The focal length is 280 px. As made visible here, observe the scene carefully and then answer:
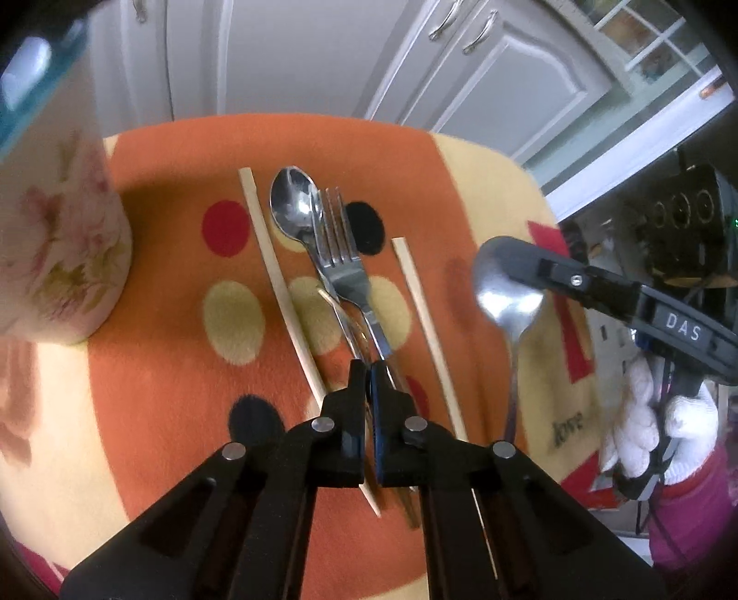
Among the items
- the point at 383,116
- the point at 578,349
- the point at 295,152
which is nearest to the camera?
the point at 295,152

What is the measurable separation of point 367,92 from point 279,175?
1.349 ft

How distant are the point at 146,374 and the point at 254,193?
11.6 centimetres

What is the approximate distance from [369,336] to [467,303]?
7.4 centimetres

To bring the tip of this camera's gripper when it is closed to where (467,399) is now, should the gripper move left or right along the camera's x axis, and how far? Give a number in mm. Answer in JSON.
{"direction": "right", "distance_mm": 63}

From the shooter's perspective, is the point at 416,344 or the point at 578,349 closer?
the point at 416,344

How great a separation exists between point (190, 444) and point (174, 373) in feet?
0.116

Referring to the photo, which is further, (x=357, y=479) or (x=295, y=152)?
(x=295, y=152)

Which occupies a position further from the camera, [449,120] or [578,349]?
[449,120]

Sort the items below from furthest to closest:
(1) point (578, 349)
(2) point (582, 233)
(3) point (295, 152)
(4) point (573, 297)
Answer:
1. (2) point (582, 233)
2. (1) point (578, 349)
3. (3) point (295, 152)
4. (4) point (573, 297)

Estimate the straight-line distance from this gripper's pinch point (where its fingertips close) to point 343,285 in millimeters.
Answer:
49

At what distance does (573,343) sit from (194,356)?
29.7cm

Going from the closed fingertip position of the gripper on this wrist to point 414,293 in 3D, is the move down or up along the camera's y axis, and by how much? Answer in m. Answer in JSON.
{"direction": "up", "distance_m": 0.040}

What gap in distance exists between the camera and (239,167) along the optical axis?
151 millimetres

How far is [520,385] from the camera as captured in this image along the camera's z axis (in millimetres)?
177

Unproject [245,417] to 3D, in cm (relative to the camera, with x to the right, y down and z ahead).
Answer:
(-5.7, 5.4, 11.8)

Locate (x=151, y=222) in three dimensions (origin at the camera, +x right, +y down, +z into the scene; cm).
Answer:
(-12.2, -4.5, 12.3)

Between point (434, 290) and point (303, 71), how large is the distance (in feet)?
1.401

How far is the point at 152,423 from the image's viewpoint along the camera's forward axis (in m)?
0.099

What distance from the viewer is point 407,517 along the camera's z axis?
126 mm

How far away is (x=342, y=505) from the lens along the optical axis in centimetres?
11.8

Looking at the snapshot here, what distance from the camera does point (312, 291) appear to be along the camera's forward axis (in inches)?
5.75

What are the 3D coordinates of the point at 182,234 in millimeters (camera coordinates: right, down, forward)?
(-100, -37, 129)

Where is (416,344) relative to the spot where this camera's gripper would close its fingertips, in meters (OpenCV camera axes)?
(0.029, -0.011, 0.027)

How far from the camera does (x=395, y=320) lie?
157 millimetres

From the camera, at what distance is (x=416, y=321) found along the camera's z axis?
6.37 inches

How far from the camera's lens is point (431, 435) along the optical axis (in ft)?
0.244
